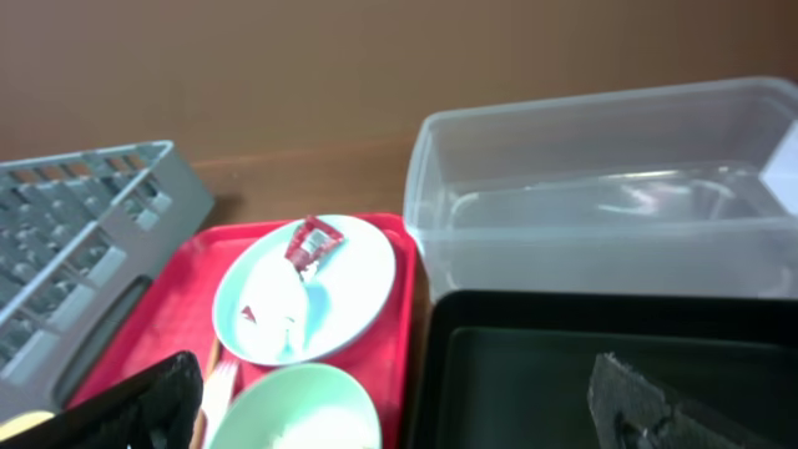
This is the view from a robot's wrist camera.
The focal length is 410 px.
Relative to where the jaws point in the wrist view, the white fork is 20cm down.
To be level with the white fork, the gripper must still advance 18cm.
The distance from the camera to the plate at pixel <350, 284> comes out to 40cm.
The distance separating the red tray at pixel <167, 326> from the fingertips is 41cm.
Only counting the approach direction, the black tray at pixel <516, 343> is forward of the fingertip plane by 18cm.
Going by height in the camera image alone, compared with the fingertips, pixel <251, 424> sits lower.
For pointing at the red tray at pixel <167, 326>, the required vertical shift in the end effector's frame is down.
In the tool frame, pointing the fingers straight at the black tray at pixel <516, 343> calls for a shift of 10cm right and 15cm down.
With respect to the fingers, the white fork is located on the left.
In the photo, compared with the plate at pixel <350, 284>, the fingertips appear lower.
